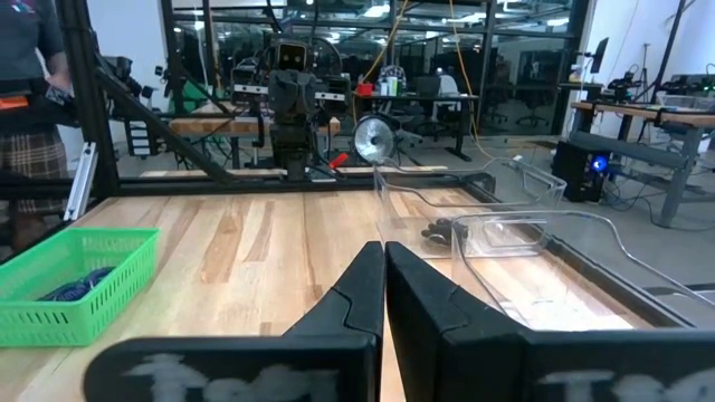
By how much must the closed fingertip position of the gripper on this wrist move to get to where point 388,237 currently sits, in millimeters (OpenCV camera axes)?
(40, 42, 456)

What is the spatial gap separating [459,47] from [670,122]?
266.0cm

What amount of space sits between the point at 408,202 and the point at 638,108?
310.5 cm

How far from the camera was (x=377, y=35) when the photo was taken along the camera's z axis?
459.4cm

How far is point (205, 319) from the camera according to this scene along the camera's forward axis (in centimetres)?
37.1

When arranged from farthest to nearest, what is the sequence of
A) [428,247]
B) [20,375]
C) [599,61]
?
1. [599,61]
2. [428,247]
3. [20,375]

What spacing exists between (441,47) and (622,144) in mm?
2547

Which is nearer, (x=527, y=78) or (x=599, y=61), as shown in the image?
(x=599, y=61)

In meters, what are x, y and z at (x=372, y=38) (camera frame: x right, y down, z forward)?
(0.216, -2.029, 4.605)

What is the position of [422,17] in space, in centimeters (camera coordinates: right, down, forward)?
(86.6, -232.9, 465.4)

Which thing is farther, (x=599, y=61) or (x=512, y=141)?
(x=512, y=141)

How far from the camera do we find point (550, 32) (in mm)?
4843

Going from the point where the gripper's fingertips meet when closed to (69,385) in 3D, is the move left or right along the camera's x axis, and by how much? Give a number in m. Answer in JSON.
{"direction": "left", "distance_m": 0.240}

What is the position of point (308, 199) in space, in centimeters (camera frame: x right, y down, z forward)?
(-9.2, 0.2, 72.2)

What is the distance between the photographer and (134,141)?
1737 mm

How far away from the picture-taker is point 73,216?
1.967 feet

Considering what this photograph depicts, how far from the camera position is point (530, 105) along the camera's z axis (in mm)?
5218

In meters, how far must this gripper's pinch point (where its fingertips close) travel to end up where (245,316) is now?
0.316

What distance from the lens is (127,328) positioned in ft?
1.158

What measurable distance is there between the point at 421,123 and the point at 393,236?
5.164 meters

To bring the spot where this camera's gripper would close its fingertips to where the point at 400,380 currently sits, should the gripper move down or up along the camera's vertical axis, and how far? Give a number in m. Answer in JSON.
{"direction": "down", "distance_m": 0.134}

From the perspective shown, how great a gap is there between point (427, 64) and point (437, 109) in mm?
772

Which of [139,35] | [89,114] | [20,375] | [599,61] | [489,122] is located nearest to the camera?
[20,375]

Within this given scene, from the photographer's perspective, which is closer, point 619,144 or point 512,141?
point 619,144

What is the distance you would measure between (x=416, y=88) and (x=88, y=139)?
4.519 metres

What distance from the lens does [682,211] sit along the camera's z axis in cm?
313.2

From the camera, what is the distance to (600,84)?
391.8 centimetres
